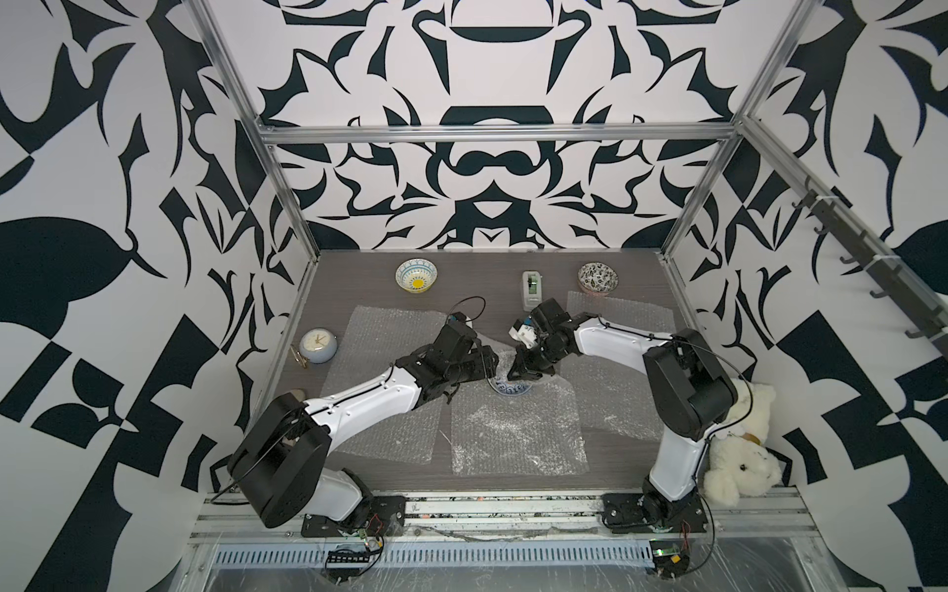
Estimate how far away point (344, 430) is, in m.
0.471
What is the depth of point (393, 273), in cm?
109.7
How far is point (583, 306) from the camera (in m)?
1.082
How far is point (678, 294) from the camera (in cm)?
116.7
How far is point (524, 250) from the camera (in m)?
1.267
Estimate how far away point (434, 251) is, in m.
1.256
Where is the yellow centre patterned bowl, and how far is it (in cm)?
(414, 275), 114.3 cm
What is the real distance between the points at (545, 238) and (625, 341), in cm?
68.7
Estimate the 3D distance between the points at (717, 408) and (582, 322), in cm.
25.6
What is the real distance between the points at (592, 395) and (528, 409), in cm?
16.8
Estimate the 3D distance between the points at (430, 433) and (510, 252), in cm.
65.7
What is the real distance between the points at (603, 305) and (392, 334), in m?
0.603
